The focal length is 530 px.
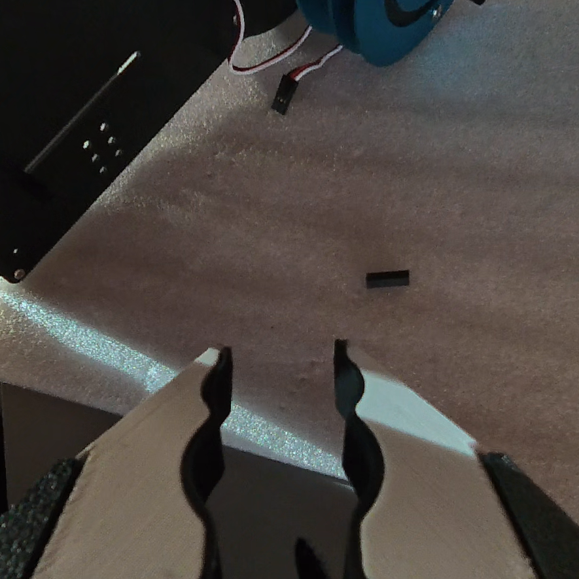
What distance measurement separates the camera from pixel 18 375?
206mm

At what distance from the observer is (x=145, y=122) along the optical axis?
0.250 m

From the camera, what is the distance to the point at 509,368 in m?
0.175

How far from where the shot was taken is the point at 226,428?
17.9cm

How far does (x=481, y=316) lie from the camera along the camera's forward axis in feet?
0.614

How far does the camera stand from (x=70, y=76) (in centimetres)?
20.7

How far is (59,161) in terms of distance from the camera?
0.723 ft

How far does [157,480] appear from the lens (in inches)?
3.28

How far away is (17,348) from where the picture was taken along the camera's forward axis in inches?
8.39
